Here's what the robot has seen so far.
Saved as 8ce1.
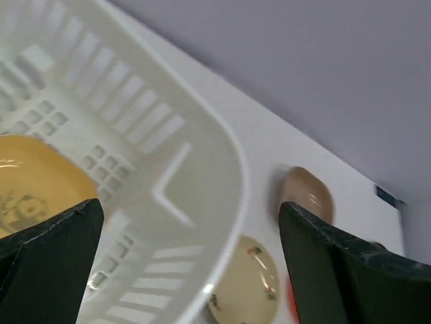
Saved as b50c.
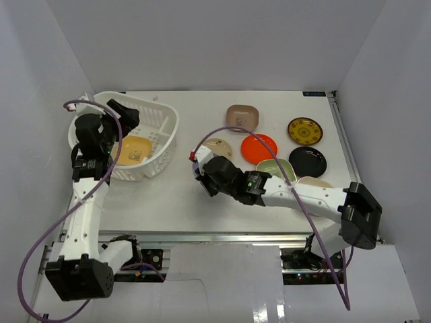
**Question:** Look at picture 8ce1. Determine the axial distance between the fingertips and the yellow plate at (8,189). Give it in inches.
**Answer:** 5.3 inches.

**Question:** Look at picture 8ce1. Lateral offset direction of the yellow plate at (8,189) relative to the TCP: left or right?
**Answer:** Left.

